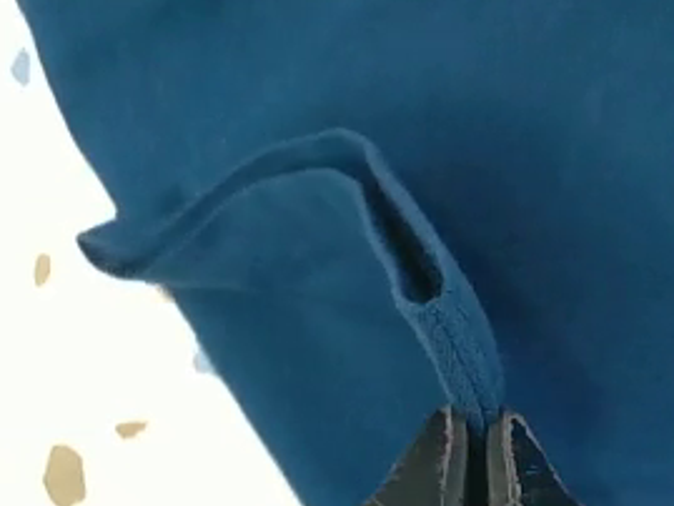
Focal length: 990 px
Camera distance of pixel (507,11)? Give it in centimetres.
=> Around 23.0 cm
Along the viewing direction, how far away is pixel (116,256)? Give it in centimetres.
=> Around 26.9 cm
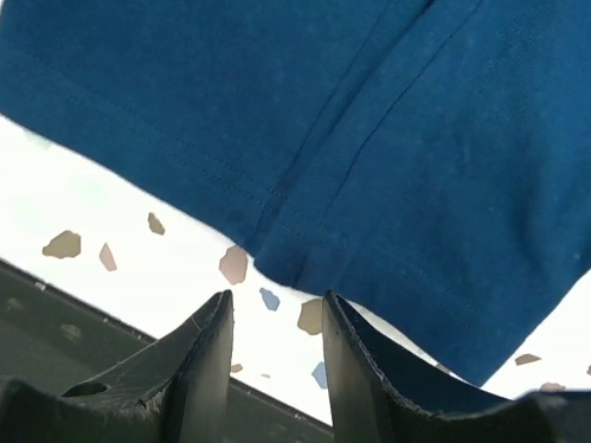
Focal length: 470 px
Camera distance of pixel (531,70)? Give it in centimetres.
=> Around 14.7 cm
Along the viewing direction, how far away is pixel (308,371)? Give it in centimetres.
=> Around 20.7 cm
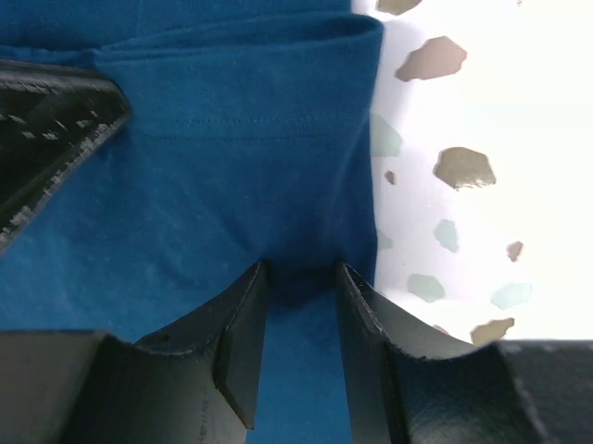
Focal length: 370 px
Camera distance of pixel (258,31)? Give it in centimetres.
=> Around 11.3 cm
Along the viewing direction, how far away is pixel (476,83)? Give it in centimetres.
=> Around 11.2 cm
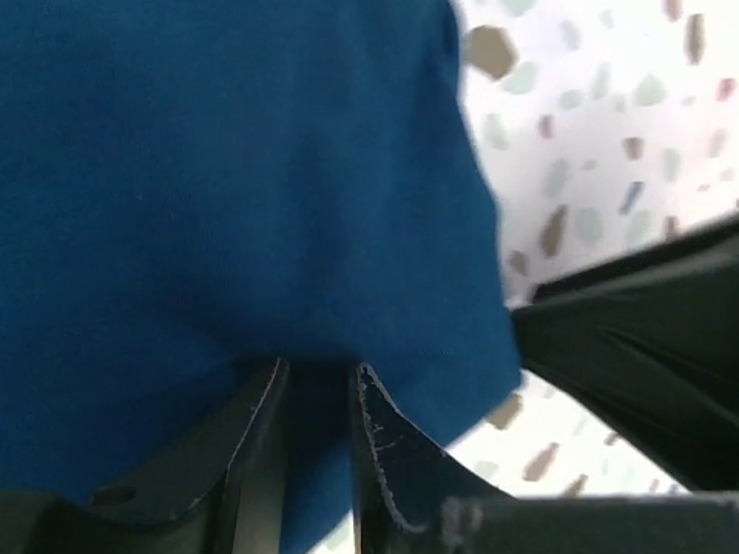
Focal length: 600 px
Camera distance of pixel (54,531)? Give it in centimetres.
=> Around 3.3 cm
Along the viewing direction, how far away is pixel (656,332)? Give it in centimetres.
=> Around 15.9 cm
